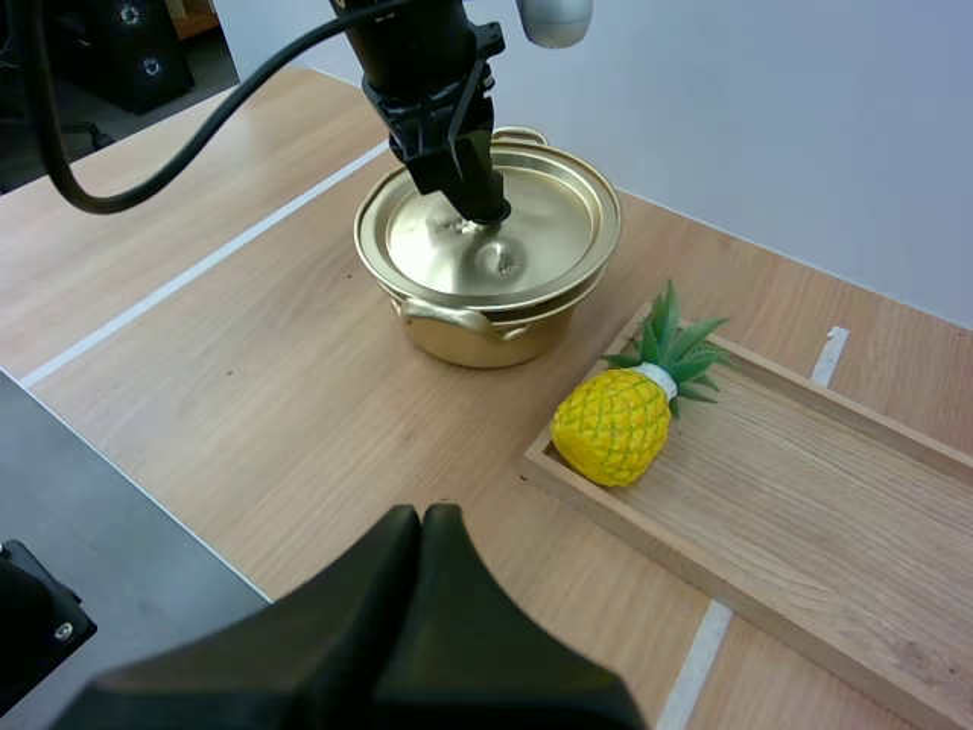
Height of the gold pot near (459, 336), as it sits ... 8.4 cm.
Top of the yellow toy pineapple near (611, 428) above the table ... 6.6 cm.
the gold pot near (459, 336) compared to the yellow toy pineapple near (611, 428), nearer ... The yellow toy pineapple.
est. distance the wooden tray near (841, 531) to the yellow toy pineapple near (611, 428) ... 15.2 cm.
